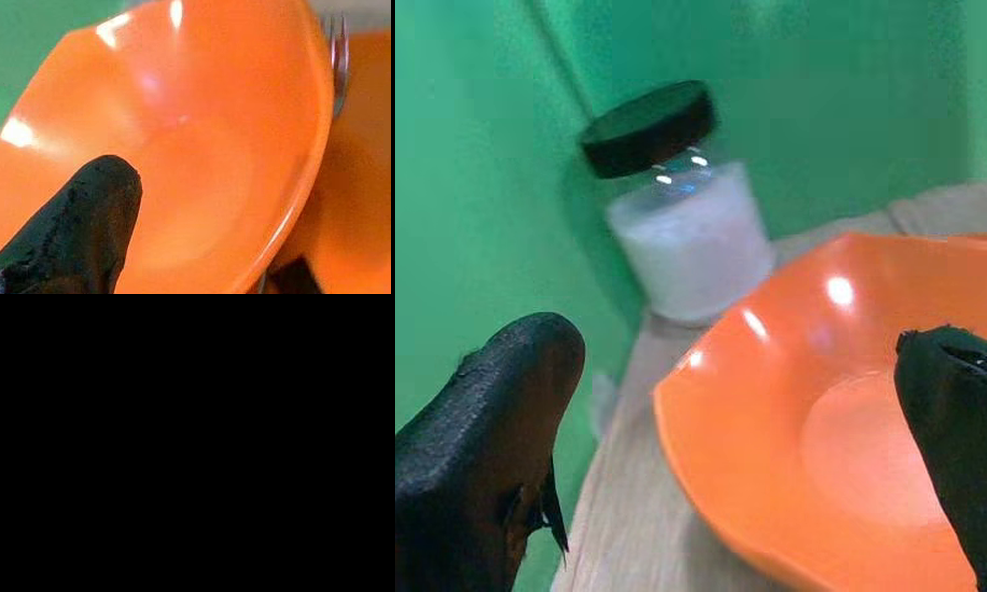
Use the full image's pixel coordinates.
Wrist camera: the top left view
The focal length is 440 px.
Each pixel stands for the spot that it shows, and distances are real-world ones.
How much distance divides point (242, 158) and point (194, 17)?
0.240ft

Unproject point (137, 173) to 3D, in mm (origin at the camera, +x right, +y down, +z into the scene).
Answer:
(-13, 6, 103)

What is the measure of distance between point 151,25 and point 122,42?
0.02 metres

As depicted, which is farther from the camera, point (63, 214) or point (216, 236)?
point (216, 236)

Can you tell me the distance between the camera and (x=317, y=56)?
0.16 meters

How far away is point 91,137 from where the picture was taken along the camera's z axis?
0.24 metres

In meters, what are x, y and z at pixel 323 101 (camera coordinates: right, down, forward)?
(0.043, -0.015, 0.144)

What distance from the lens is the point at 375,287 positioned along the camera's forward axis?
157 millimetres

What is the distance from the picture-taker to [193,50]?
0.726 ft

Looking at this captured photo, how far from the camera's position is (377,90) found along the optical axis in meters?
0.19

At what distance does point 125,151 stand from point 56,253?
178 millimetres

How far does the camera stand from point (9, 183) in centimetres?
23.5

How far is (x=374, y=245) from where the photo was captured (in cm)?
16.4

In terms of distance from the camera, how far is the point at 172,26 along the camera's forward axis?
223 millimetres

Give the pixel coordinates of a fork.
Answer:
[338, 57]

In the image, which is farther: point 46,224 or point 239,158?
point 239,158

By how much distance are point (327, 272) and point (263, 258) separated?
6.1cm
